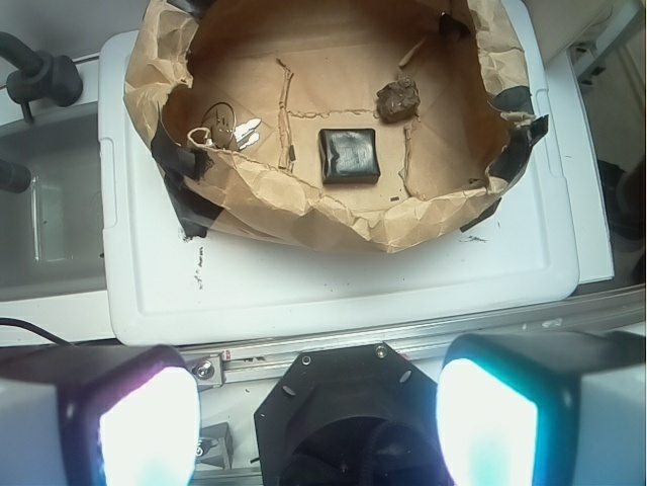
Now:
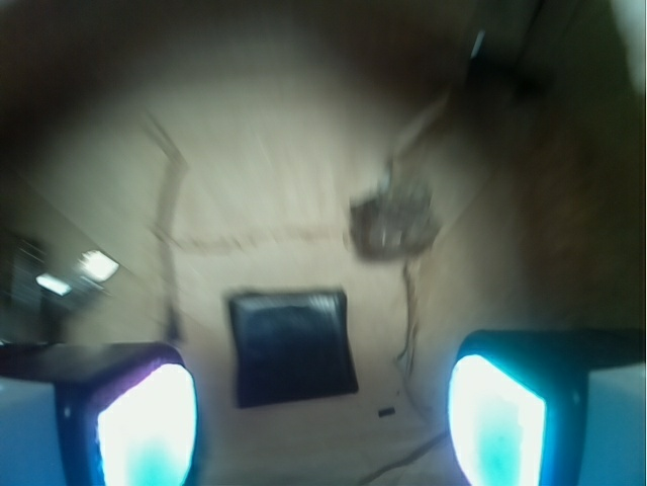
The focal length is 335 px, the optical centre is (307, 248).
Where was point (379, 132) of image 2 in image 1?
[392, 62]
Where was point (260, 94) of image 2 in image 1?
[332, 43]
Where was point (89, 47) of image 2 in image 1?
[251, 16]
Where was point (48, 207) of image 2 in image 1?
[224, 96]
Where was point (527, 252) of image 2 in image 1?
[468, 120]
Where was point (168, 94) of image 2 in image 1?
[286, 43]
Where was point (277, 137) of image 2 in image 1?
[340, 64]
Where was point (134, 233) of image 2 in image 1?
[270, 109]
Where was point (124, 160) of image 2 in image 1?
[264, 75]
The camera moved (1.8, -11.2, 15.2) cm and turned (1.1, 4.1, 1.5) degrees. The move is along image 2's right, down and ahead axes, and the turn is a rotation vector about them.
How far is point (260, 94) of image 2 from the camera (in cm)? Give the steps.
In image 1: (332, 43)
Lens distortion: small
Without the rotation = (332, 43) rotated by (-1.1, -4.1, -1.5) degrees = (303, 52)
Parallax in x = 303 - 260 = 43 px
Pixels from centre = 303 - 307 = -4 px
Depth = (focal length * move right - pixels from centre * move ahead) / parallax = (335 * 1.8 - (-4) * 15.2) / 43 = (603 - (-60.8)) / 43 = 663.8 / 43 = 15.4 cm
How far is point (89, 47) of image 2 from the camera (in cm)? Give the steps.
In image 1: (251, 16)
Lens distortion: too large to triangulate
Depth ~ 13.4 cm
